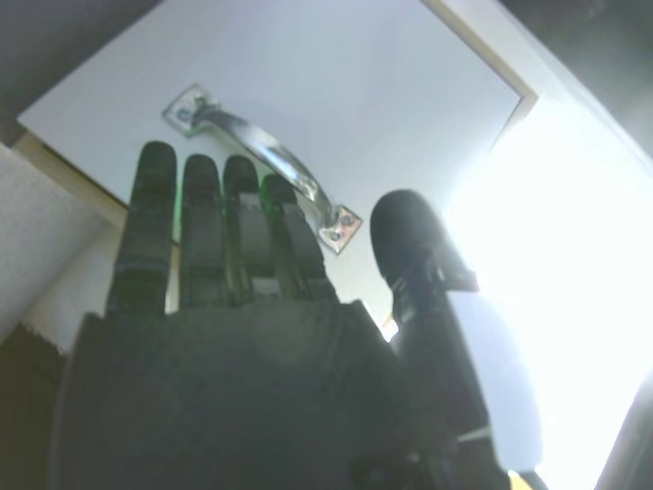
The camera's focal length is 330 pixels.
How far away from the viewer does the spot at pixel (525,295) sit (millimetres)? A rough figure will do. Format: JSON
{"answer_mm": 475}
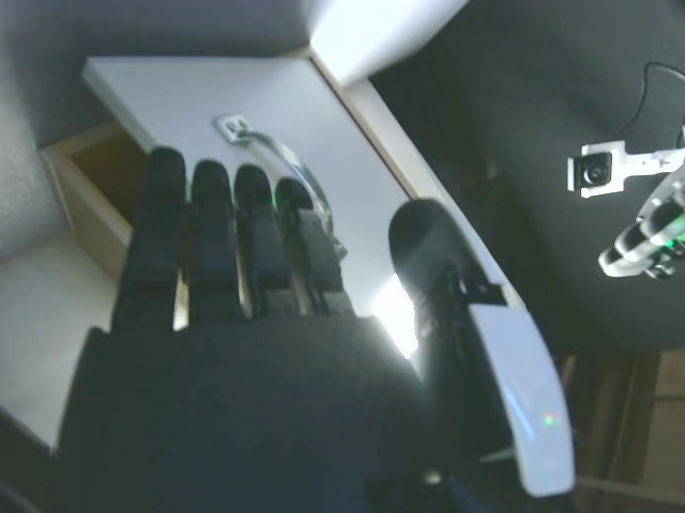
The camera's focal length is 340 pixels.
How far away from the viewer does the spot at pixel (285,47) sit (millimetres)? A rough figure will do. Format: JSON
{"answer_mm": 357}
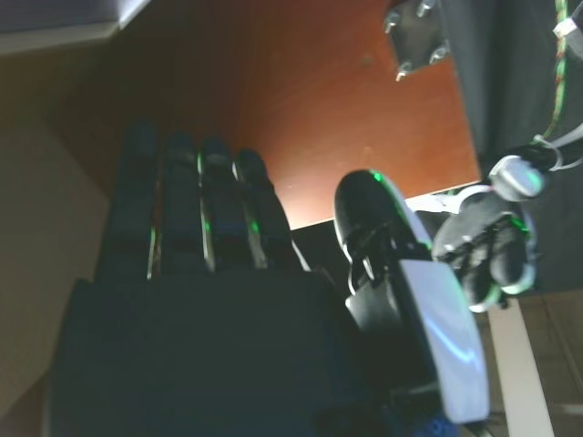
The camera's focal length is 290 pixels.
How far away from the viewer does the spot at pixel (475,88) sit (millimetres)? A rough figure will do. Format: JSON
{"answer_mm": 654}
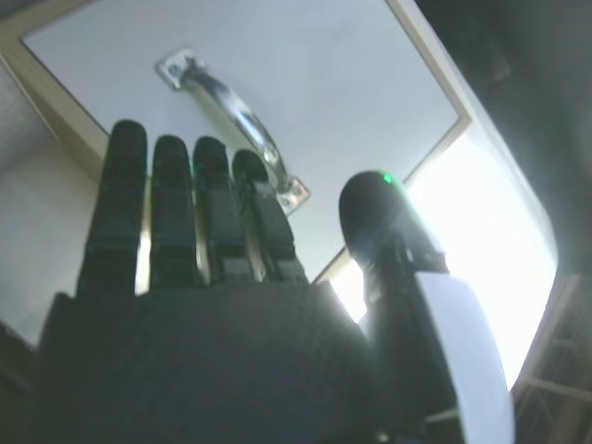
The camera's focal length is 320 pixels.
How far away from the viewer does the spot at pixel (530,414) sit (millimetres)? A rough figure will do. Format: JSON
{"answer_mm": 2046}
